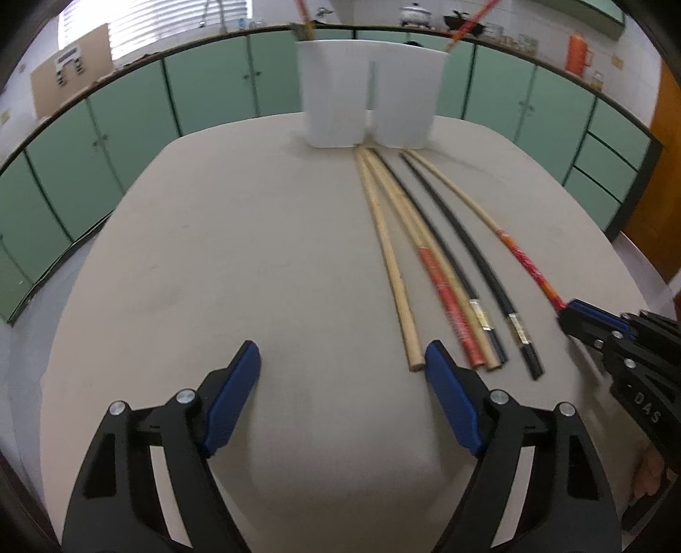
> For the plain bamboo chopstick seen at x=390, y=255 and the surface at x=223, y=88, whose distance to the camera is larger?
the surface at x=223, y=88
> From the viewpoint of this shot, is the surface at x=228, y=83 under 500 mm away?
no
> How far from the camera would you say the surface at x=441, y=104 is?
Somewhere near 1334 mm.
> Which lies at the greater depth: the surface at x=129, y=215 or the surface at x=213, y=99?
My answer is the surface at x=213, y=99.
> Find the distance between the surface at x=132, y=329 and the camera.
Roughly 127 mm.
